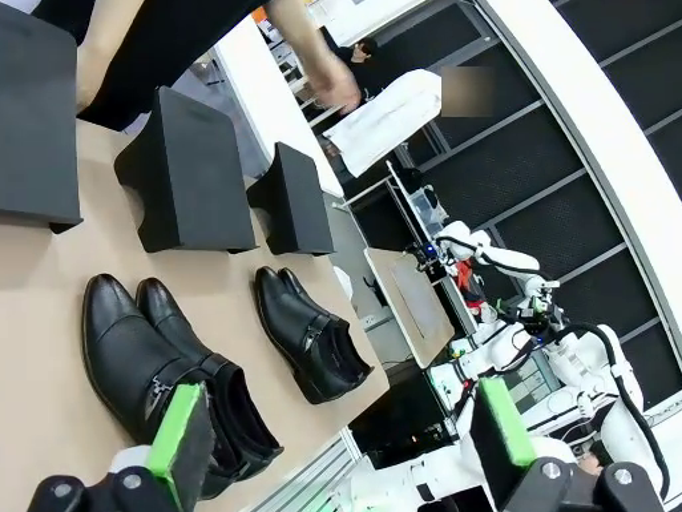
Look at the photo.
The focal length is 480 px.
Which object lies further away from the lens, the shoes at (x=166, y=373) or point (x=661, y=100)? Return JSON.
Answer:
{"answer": "point (x=661, y=100)"}
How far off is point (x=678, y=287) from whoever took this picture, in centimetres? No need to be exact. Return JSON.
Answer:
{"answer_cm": 350}
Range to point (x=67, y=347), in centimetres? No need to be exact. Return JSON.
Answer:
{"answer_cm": 44}
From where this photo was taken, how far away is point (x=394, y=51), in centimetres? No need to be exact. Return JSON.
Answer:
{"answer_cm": 476}
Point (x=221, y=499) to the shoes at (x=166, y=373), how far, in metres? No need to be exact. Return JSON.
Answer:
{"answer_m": 0.19}
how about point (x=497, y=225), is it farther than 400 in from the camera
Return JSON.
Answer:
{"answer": false}
